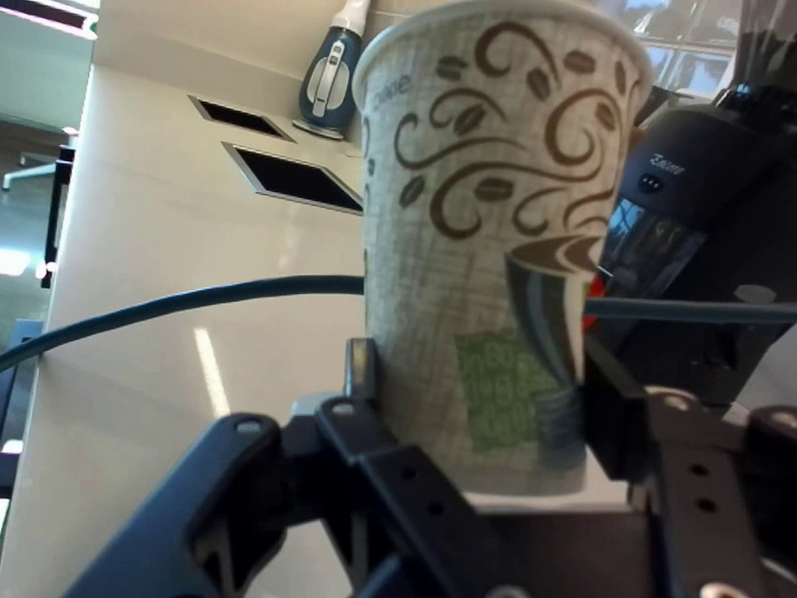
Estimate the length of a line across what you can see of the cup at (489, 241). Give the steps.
Physical size ≈ 5.6 cm
Edges: (365, 220), (599, 260)
Apparent size = √((599 − 365)² + (260 − 220)²) = 237 px
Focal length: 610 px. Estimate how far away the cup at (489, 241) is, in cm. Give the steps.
Distance = focal length × physical size ÷ apparent size = 610 × 5.6 ÷ 237 = 14.4 cm
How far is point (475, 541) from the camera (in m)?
0.078
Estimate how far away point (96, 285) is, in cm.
40.0
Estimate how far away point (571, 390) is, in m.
0.142
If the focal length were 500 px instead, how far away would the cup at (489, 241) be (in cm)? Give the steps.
Distance = focal length × physical size ÷ apparent size = 500 × 5.6 ÷ 237 = 11.8 cm
